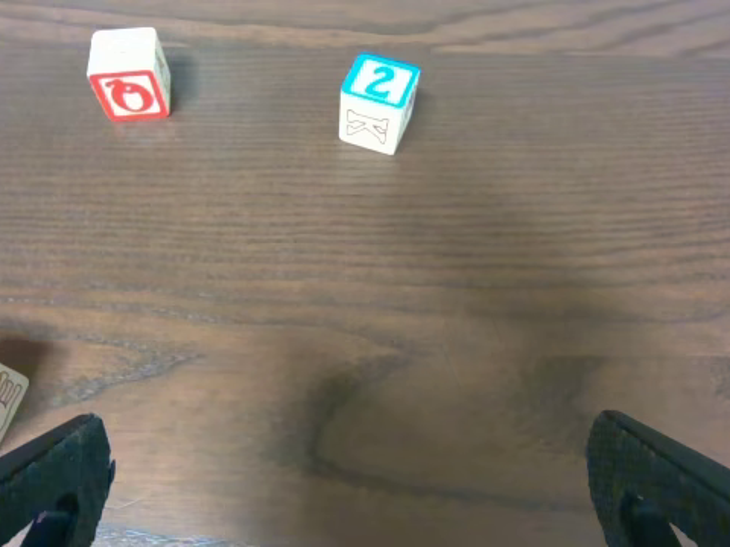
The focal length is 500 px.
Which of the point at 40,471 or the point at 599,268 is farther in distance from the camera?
the point at 599,268

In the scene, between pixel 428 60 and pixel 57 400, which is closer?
pixel 57 400

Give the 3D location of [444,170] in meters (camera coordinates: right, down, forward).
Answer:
(0.038, -0.049, 0.238)

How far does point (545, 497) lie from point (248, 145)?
19.5 cm

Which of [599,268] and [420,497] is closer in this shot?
[420,497]

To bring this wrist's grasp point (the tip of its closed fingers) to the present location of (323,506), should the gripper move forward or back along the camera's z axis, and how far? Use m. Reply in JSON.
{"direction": "forward", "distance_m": 0.071}

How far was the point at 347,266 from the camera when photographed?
209 mm

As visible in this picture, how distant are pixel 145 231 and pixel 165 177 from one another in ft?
0.100

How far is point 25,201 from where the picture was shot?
21.4cm

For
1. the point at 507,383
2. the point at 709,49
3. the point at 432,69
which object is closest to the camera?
the point at 507,383

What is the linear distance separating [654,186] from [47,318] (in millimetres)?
277

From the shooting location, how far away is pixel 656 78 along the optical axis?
11.00 inches

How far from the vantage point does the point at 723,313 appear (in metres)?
0.211

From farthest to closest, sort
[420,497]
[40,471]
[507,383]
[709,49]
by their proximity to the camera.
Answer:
[709,49]
[507,383]
[420,497]
[40,471]

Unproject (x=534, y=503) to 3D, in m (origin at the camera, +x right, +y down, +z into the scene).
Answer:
(0.058, 0.079, 0.171)

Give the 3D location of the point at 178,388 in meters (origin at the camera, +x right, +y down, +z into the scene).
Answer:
(-0.069, 0.043, 0.180)

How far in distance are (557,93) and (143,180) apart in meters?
0.217

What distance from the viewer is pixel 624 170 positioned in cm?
24.6

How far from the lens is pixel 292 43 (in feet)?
0.902

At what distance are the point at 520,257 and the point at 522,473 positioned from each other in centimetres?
8.9

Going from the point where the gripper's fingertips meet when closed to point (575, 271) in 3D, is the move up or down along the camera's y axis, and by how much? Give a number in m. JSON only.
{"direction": "up", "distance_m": 0.035}

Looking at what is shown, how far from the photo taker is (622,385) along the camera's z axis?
0.193 metres

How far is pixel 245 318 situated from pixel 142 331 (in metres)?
0.041

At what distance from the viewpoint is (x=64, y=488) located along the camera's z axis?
82 millimetres

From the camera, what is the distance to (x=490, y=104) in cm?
26.2

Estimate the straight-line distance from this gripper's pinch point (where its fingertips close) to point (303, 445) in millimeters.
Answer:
85

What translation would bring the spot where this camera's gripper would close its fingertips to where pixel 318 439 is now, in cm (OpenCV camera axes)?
(-1.2, 2.5, 8.1)
